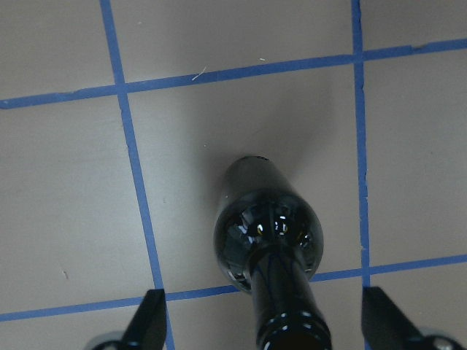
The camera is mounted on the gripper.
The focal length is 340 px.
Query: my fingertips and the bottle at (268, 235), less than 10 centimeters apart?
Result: Yes
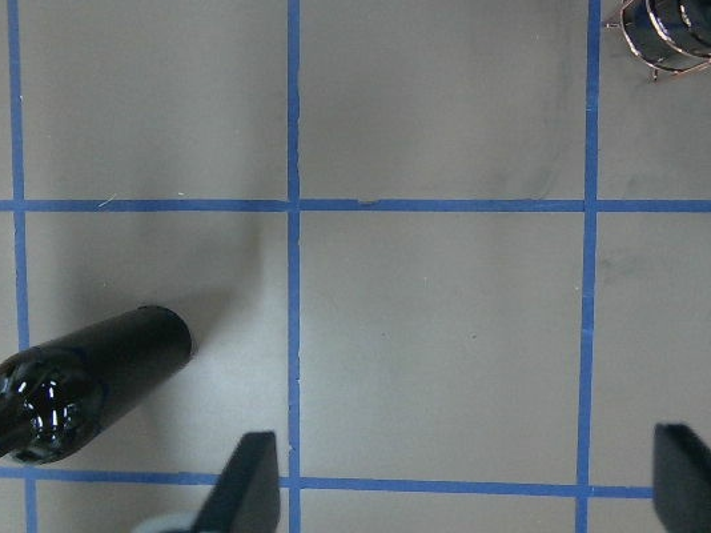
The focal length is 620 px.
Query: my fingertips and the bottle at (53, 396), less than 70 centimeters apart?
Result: Yes
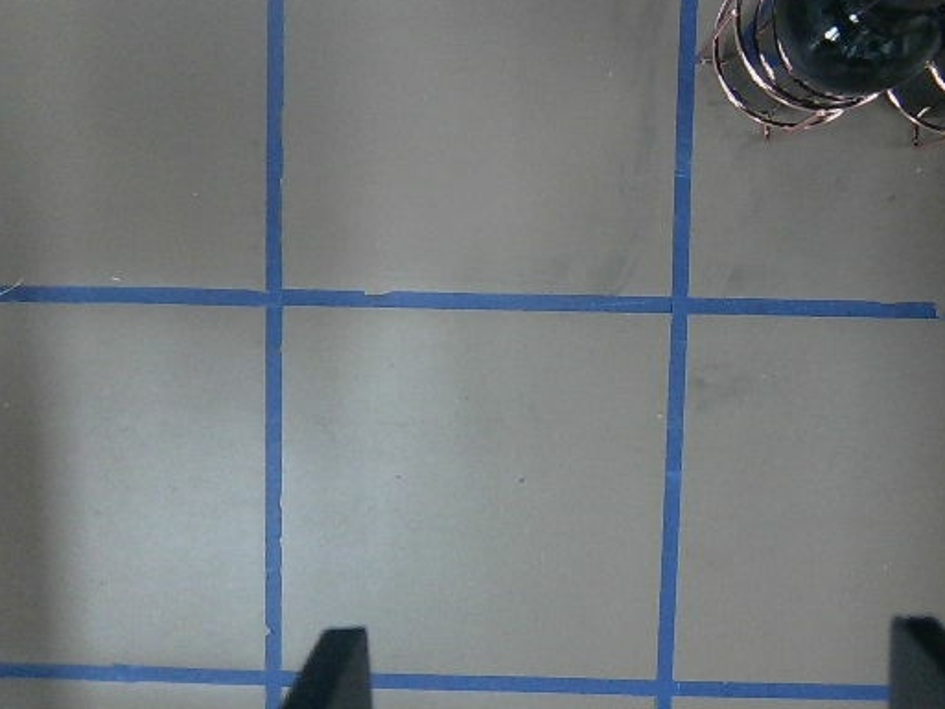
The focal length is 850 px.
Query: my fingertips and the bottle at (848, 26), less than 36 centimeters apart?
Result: Yes
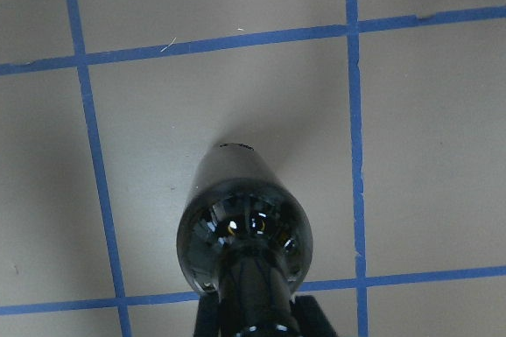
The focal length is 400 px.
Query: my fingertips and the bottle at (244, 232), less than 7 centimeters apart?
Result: Yes
